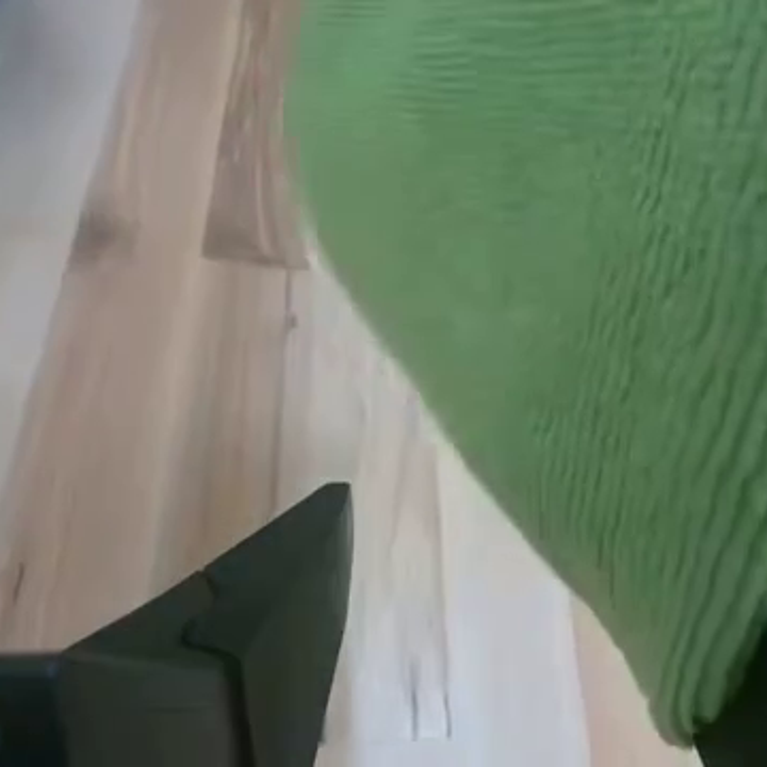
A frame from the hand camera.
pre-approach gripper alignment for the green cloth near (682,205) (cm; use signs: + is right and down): 1.8, -4.8
